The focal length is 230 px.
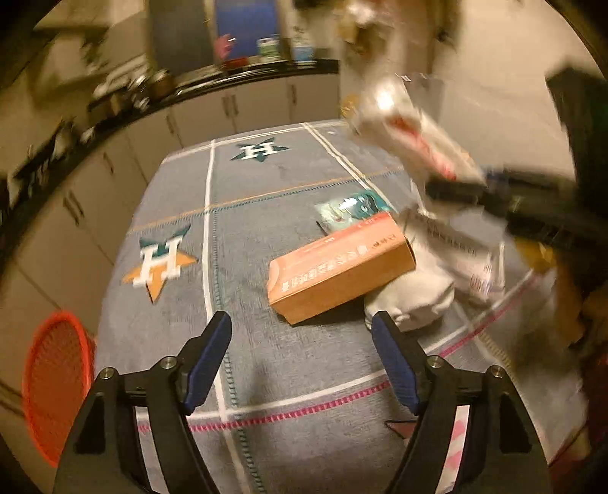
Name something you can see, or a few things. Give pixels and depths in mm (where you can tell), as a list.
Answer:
- orange carton [338,266]: 149 mm
- small teal packet [353,207]: 230 mm
- white wrapper [414,133]: 131 mm
- crumpled white bag [418,300]: 130 mm
- red basket [57,384]
- grey cloth [265,182]: 317 mm

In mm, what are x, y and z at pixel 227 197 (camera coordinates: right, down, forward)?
(-101, -74, 298)

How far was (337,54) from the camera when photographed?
3.513 feet

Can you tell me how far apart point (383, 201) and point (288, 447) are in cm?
24.4

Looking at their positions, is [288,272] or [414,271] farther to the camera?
[288,272]

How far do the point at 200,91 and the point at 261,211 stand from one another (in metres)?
1.336

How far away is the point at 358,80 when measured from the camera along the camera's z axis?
3.288ft

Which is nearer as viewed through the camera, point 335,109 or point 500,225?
point 500,225

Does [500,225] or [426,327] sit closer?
[426,327]

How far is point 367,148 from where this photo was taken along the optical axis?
0.382 meters

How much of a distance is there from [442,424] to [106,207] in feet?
4.444

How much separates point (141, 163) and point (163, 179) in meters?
1.300

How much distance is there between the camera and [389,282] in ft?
0.475

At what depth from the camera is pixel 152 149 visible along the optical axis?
1197 mm

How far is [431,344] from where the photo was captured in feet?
0.501

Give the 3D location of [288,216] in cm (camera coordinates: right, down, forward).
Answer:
(-1.5, -4.0, 26.2)

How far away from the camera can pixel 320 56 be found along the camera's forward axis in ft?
4.199

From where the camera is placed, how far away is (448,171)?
0.133 metres
